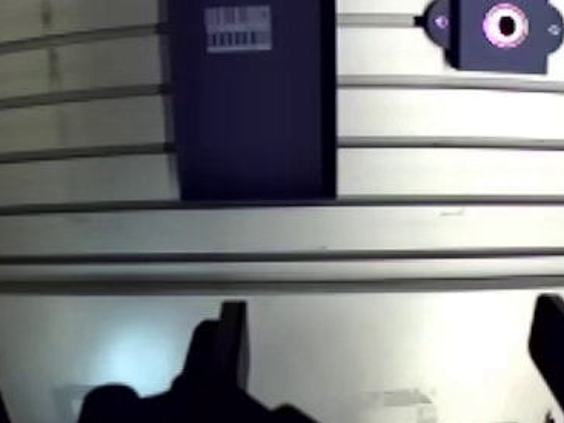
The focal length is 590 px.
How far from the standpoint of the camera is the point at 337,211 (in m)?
0.498

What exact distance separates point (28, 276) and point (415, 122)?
1.259ft

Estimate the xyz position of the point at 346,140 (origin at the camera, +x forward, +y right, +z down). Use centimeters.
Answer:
(48.2, 5.3, -5.8)

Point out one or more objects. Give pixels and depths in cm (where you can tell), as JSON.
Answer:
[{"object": "pale ring", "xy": [504, 22]}, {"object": "housing", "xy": [469, 36], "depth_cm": 42.1}, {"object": "dark tray", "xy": [254, 117], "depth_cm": 46.7}]

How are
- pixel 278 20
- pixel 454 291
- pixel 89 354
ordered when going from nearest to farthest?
pixel 278 20
pixel 454 291
pixel 89 354

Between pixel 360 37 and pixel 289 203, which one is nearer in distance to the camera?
pixel 360 37

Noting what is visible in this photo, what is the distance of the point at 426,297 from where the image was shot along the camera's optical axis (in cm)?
51.2

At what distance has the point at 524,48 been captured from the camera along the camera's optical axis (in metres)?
0.420

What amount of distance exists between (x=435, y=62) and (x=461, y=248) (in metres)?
0.165

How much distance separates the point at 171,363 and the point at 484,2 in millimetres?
423

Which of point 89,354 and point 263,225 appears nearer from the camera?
point 263,225

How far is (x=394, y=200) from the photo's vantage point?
496mm

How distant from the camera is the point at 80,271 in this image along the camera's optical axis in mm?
527

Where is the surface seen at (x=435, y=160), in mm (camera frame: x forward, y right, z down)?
(480, 128, -43)

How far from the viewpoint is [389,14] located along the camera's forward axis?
444 mm

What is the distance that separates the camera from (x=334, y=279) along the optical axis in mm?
520

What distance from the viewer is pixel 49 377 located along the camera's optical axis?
0.555 meters

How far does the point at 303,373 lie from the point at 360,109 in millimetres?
249
